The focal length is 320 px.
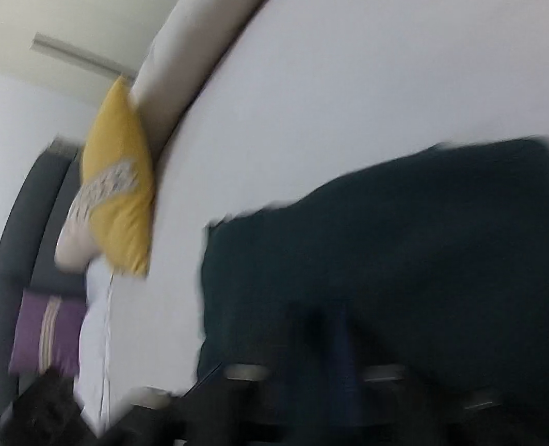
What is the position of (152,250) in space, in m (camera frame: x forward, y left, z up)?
(0.568, 0.229, -0.049)

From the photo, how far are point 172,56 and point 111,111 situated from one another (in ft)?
0.568

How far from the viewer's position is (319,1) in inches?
10.29

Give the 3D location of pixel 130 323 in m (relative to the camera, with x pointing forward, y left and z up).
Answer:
(0.633, 0.324, -0.215)

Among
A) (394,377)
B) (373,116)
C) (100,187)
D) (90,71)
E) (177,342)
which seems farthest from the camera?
(90,71)

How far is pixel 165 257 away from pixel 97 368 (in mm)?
854

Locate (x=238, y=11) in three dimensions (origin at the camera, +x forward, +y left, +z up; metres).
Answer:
(0.441, 0.071, 0.345)

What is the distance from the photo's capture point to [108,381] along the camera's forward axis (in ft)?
2.839

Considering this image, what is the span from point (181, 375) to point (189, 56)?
1.658ft

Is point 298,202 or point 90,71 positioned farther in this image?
point 90,71

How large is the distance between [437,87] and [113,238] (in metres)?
0.638

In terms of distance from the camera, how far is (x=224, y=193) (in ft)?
1.040

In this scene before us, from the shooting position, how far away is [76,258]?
1.148m

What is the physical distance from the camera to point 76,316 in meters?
1.258

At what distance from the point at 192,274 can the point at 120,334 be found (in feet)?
1.757

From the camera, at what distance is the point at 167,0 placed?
5.283 feet

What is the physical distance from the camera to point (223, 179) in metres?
0.330

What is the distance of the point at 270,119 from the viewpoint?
0.270 m

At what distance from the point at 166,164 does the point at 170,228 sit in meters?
0.211

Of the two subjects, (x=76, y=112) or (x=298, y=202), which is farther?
(x=76, y=112)

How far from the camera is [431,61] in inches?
5.03

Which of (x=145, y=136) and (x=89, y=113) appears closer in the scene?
(x=145, y=136)

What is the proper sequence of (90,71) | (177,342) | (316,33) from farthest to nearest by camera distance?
1. (90,71)
2. (177,342)
3. (316,33)
